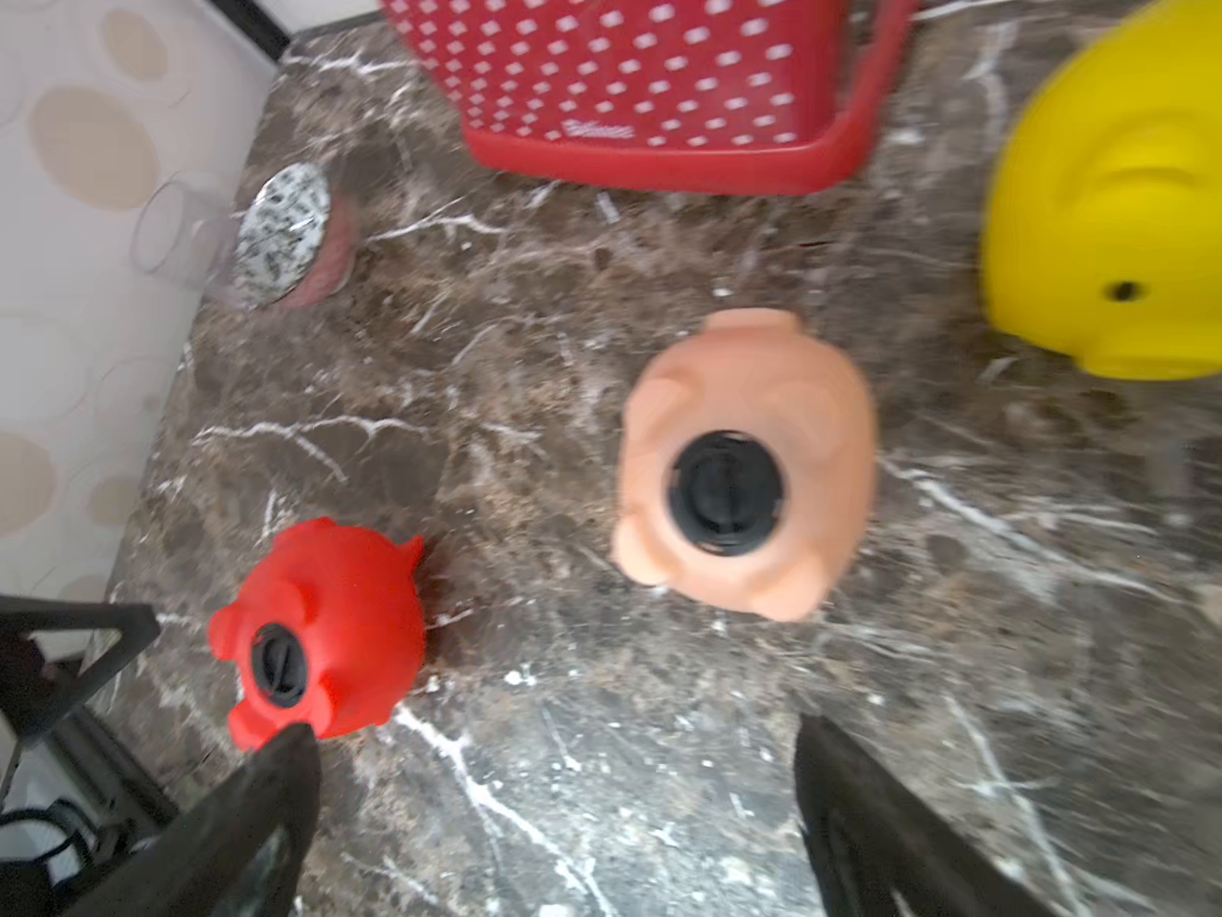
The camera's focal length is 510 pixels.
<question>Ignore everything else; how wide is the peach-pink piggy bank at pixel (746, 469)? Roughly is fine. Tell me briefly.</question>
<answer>Just about 4 inches.</answer>
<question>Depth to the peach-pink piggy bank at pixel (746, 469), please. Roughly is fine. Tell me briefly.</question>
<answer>Depth: 7 inches.</answer>
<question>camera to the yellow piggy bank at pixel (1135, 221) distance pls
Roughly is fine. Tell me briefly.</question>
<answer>I'd say 6 inches.</answer>
